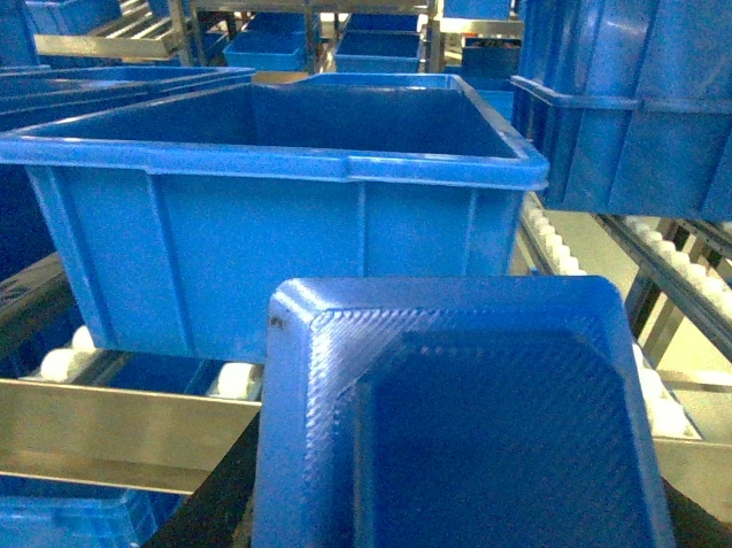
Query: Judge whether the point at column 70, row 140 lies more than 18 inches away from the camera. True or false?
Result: False
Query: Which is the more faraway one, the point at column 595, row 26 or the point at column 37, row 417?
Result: The point at column 595, row 26
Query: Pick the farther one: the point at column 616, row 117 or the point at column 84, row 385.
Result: The point at column 616, row 117
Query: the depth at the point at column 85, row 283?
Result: 13.0 inches
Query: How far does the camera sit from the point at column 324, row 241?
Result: 11.7 inches
